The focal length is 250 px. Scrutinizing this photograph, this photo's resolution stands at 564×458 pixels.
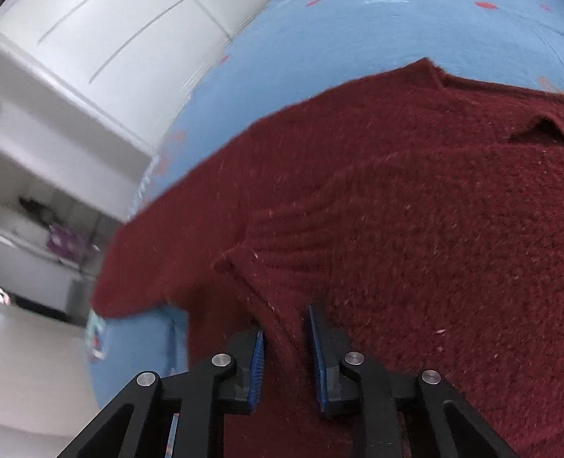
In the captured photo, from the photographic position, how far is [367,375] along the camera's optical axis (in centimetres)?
6.6

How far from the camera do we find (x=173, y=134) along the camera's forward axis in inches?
15.48

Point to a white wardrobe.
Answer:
(102, 49)

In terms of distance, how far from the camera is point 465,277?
0.092m

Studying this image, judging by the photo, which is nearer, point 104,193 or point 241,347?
point 241,347

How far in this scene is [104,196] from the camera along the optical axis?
97.2 centimetres

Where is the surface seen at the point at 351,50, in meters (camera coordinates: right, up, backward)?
(0.082, 0.221, -0.241)

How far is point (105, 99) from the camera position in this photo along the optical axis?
598 millimetres

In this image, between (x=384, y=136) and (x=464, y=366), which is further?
(x=384, y=136)

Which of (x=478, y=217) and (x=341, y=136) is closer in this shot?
(x=478, y=217)

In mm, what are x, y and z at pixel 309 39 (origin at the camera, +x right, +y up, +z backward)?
(40, 299, -308)

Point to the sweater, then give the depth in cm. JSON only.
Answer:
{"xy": [435, 228], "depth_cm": 10.7}

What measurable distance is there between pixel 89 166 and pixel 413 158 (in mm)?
1216

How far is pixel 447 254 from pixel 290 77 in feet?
0.897

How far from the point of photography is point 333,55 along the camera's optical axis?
0.827 feet

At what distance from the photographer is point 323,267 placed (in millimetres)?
130

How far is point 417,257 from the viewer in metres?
0.107

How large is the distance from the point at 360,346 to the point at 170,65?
1068 millimetres

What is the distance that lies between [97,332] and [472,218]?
468mm
